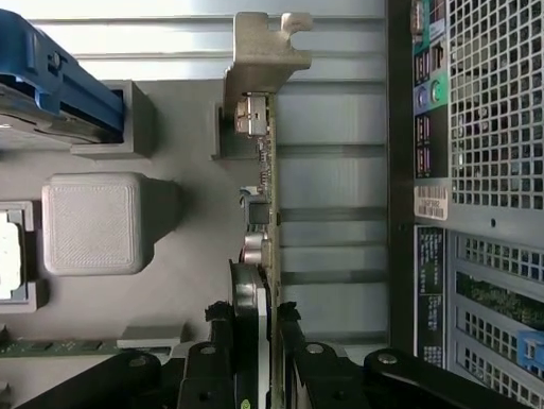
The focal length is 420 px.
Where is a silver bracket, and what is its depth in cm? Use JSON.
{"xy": [266, 58], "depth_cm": 12.4}
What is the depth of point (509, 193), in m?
0.163
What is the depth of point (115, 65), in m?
0.261
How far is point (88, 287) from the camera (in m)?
0.254
